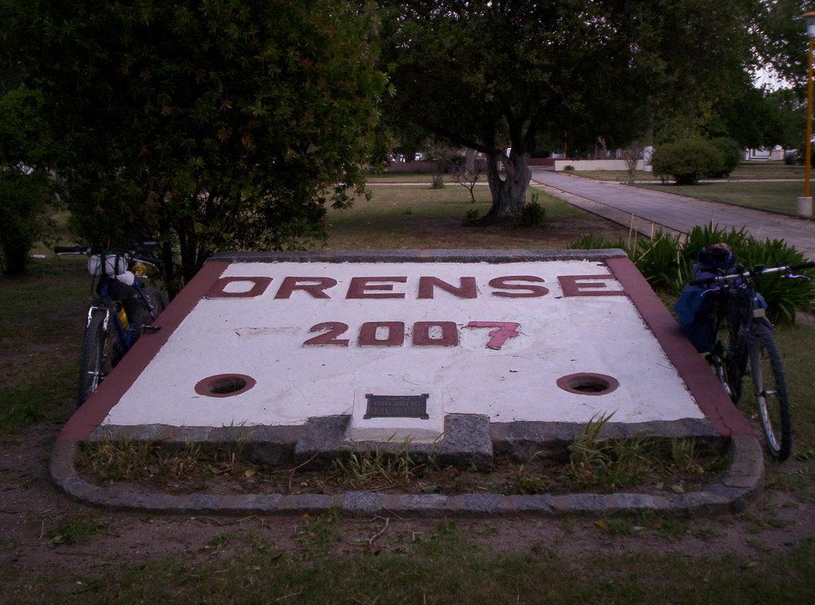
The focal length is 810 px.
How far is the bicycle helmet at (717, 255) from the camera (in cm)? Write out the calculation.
Edge pixels: (695, 263), (735, 262)
True span: about 27.8 cm
Apparent span = sqrt((735 - 695)^2 + (263 - 262)^2) = 40 px
Depth = focal length * true span / apparent span = 810 * 27.8 / 40 = 563.0 cm
